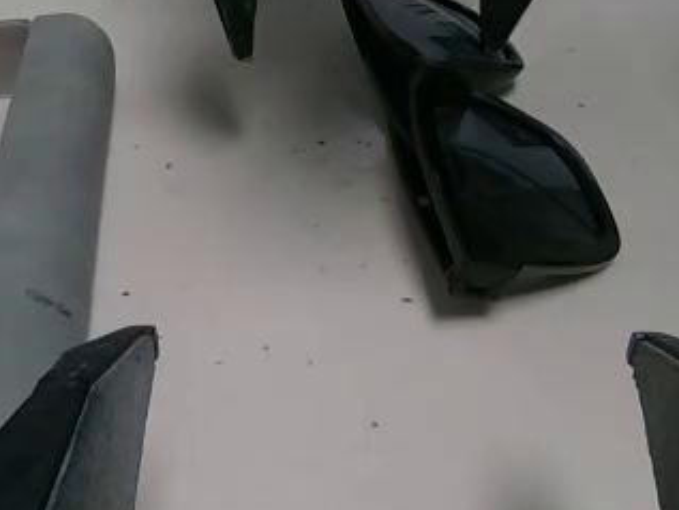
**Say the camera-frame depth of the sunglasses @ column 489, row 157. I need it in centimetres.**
21.7 cm

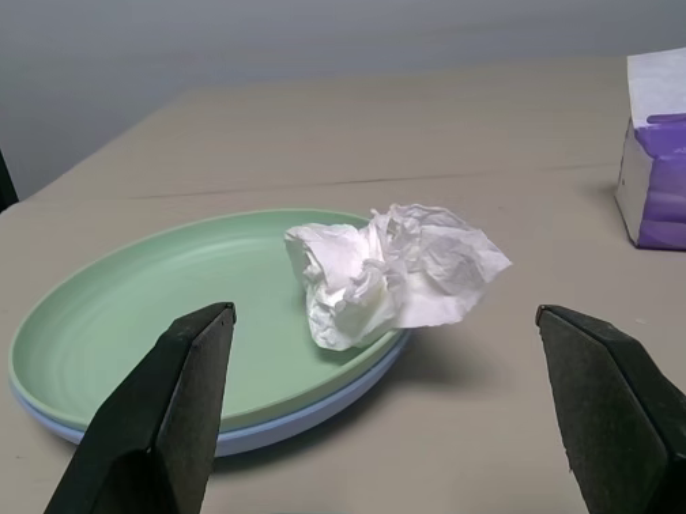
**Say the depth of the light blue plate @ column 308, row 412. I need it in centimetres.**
18.4 cm

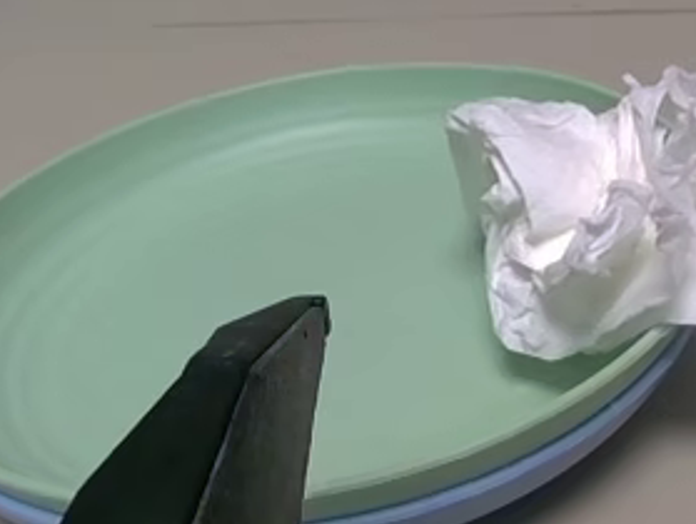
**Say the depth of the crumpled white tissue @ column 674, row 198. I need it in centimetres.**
16.1 cm

